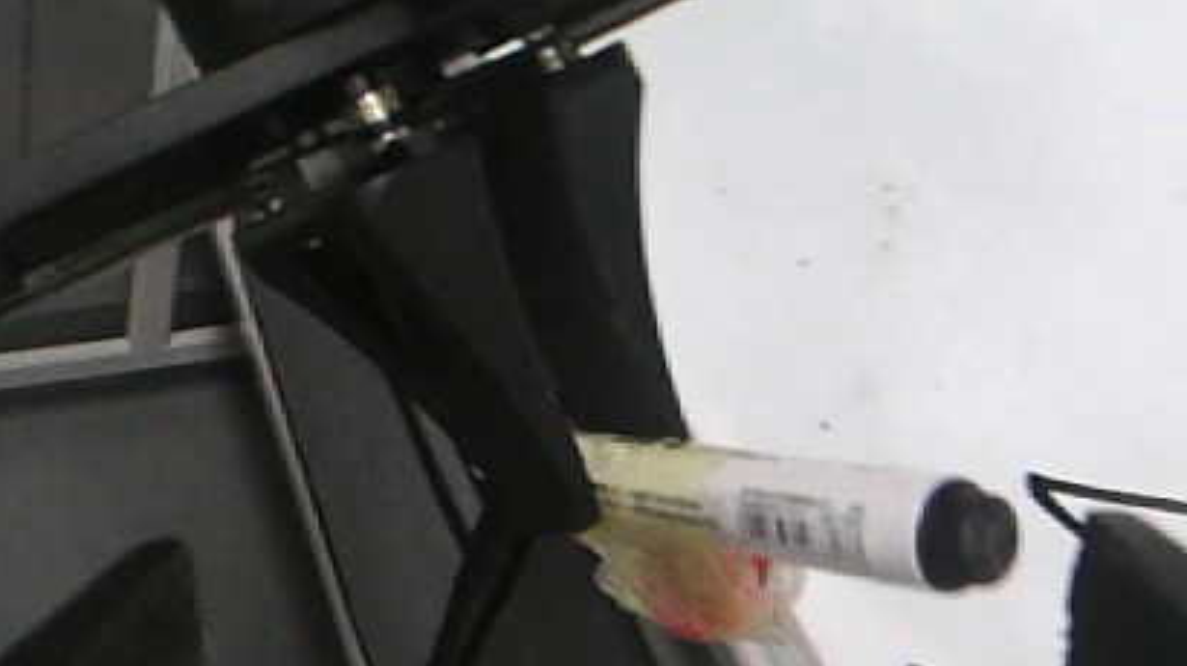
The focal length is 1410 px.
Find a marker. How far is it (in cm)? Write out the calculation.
Pixel: (875, 522)
Edges: (787, 558), (803, 461)
Apparent size = √((803 - 787)² + (558 - 461)²) = 98 px
Real size ≈ 1.4 cm
Depth = focal length · real size / apparent size = 1410 · 1.4 / 98 = 20.1 cm
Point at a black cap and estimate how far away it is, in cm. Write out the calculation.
Pixel: (965, 528)
Edges: (966, 482), (966, 586)
Apparent size = 586 - 482 = 104 px
Real size ≈ 1.3 cm
Depth = focal length · real size / apparent size = 1410 · 1.3 / 104 = 17.6 cm
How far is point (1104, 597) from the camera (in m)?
0.104
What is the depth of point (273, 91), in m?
0.200
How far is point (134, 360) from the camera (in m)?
1.321
